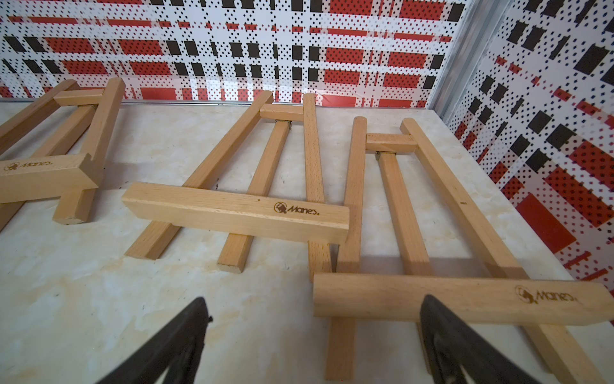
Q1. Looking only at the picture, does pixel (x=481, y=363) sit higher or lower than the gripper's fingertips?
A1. lower

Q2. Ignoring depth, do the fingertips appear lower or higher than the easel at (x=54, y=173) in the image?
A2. lower

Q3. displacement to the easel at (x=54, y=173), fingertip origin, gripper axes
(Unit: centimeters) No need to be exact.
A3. 23 centimeters to the left, then 1 centimeter up, then 12 centimeters forward

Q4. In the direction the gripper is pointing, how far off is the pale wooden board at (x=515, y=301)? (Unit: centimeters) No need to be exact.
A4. around 3 centimeters

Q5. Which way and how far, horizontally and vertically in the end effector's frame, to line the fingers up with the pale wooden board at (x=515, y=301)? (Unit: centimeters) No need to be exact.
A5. 13 centimeters to the right, 3 centimeters down

